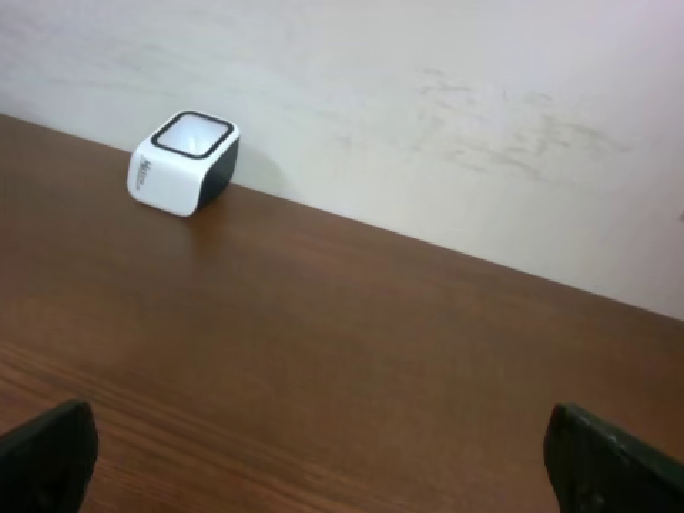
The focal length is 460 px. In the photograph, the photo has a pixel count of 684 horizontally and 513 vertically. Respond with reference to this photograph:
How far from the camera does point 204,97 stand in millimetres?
597

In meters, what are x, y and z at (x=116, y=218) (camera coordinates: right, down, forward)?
(-0.240, -0.040, 0.479)

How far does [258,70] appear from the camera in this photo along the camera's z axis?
571 millimetres

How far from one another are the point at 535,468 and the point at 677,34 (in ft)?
1.496

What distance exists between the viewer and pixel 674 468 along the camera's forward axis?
0.225 ft

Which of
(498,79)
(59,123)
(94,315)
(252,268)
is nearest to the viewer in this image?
(94,315)

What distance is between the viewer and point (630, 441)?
7.7 centimetres

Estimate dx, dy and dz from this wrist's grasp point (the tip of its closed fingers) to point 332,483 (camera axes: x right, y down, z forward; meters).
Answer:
(-0.001, 0.103, 0.184)

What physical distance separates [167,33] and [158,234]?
0.908ft

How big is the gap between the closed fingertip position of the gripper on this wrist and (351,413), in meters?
0.250

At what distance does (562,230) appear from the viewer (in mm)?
597

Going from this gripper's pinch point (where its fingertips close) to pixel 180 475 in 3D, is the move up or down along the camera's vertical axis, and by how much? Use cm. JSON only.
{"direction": "down", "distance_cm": 8.9}

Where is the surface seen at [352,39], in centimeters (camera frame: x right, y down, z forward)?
(1.2, -25.4, 53.8)

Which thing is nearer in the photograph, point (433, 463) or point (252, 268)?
point (433, 463)

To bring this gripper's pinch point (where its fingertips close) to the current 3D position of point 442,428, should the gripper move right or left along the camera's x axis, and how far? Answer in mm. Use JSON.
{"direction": "right", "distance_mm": 79}

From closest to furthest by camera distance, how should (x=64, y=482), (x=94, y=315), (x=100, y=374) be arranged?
1. (x=64, y=482)
2. (x=100, y=374)
3. (x=94, y=315)

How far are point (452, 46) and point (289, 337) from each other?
0.373 metres

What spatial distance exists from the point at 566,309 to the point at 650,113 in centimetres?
23.8

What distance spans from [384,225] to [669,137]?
33.8cm

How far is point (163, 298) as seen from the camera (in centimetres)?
38.8

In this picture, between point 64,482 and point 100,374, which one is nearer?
point 64,482

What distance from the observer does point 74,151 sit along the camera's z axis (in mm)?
598

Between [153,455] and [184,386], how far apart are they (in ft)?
0.183

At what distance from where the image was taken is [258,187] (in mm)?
640

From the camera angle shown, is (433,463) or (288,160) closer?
(433,463)

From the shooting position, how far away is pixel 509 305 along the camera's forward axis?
21.31 inches

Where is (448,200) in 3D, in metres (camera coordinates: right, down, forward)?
(0.136, -0.073, 0.604)
